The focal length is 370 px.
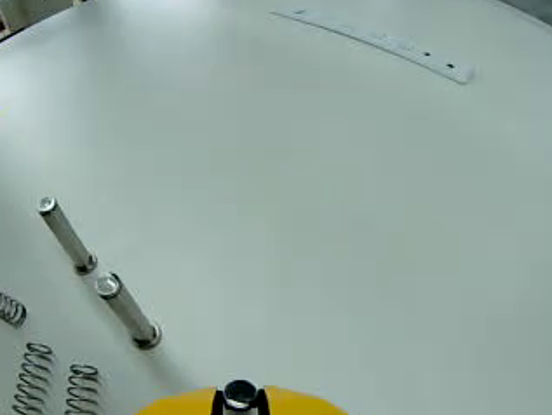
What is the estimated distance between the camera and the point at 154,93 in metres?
0.345

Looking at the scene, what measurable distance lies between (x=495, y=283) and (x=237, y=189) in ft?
0.614

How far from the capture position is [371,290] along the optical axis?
0.671 ft

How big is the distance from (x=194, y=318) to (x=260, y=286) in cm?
4.1

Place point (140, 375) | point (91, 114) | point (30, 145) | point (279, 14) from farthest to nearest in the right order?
point (279, 14)
point (91, 114)
point (30, 145)
point (140, 375)

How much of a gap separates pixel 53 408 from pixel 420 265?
0.752ft

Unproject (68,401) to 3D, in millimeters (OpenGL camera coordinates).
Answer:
(-105, -101, -149)

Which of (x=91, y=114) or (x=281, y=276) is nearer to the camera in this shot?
(x=281, y=276)

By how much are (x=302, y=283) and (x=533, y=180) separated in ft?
0.767

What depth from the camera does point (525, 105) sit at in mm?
352

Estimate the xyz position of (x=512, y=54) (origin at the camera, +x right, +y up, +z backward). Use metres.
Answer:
(0.377, 0.239, -0.456)

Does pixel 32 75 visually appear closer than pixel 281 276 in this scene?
No

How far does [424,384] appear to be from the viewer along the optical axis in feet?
0.545

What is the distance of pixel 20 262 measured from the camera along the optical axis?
210 mm

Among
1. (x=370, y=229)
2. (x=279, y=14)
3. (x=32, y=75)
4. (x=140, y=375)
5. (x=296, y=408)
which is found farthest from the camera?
(x=279, y=14)

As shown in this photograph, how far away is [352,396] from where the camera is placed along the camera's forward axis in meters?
0.164

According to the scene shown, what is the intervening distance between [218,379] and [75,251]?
0.110 m

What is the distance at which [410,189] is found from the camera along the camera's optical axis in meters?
0.257

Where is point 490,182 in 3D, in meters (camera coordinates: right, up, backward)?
(0.176, 0.022, -0.265)

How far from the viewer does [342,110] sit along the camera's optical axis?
321mm

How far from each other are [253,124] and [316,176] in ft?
0.259

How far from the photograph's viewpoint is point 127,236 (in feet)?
0.746

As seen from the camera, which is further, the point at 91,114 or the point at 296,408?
the point at 91,114
